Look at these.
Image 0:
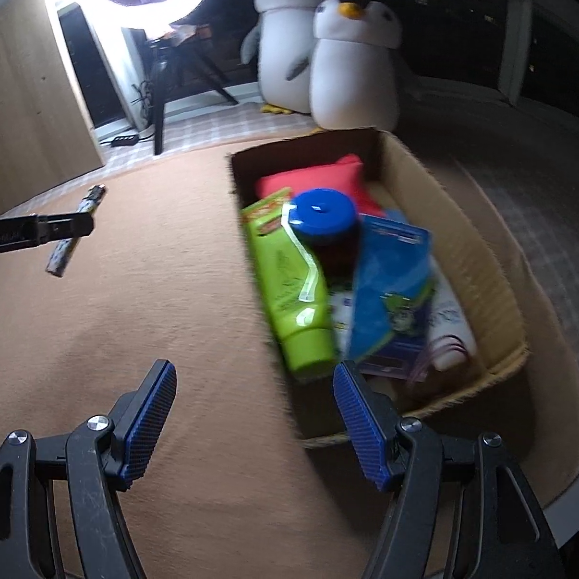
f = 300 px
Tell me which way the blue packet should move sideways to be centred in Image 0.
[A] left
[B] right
A
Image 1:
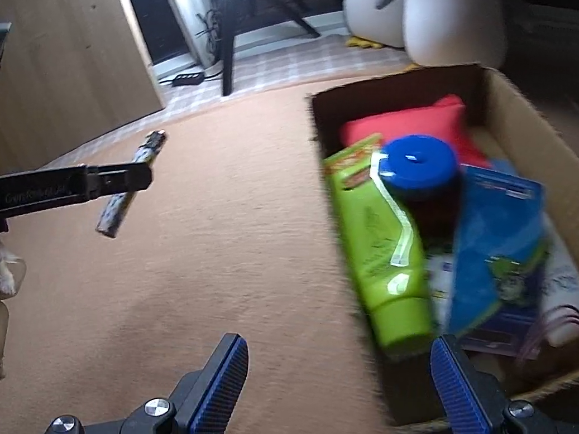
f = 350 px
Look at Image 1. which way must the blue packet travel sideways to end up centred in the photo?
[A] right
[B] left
B
